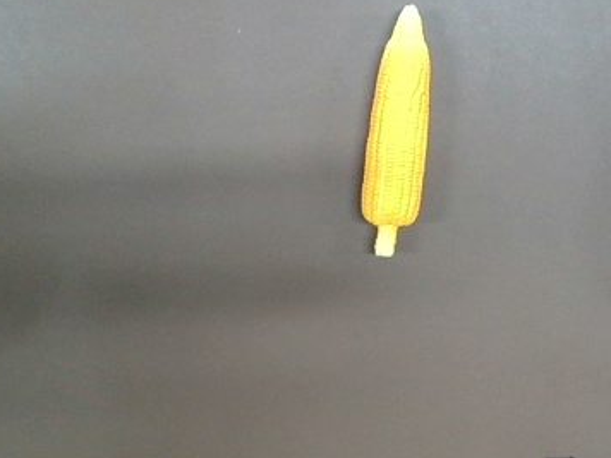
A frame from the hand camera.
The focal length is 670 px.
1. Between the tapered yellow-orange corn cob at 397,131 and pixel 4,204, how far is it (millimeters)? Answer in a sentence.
That's roughly 365 millimeters.
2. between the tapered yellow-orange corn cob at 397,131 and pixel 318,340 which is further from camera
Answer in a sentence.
That would be pixel 318,340.
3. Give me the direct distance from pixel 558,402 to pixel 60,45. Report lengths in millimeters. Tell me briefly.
Close to 556 millimeters.
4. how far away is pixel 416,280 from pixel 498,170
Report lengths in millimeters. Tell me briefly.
Roughly 125 millimeters.
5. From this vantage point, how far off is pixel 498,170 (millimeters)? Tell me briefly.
About 571 millimeters from the camera.
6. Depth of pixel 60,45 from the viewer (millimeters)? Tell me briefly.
Roughly 598 millimeters from the viewpoint.
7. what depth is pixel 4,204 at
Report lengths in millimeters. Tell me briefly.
640 millimeters from the camera.
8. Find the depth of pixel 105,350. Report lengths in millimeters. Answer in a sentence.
It's about 663 millimeters away.
